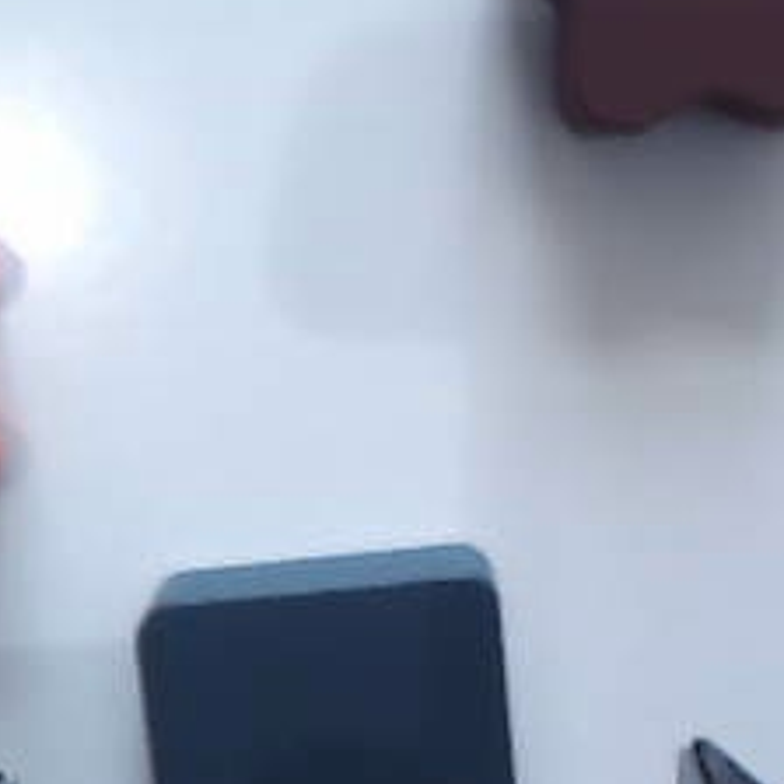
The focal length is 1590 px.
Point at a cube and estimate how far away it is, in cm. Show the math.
Location: (330, 740)
Opposite edges: (150, 763), (509, 725)
Size in pixels = √((509 - 150)² + (763 - 725)²) = 361 px
Actual size ≈ 3.1 cm
Depth = focal length × actual size / size in pixels = 1590 × 3.1 / 361 = 13.7 cm
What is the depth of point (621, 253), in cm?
13.7
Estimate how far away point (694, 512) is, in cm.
14.2
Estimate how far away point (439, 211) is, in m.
0.136
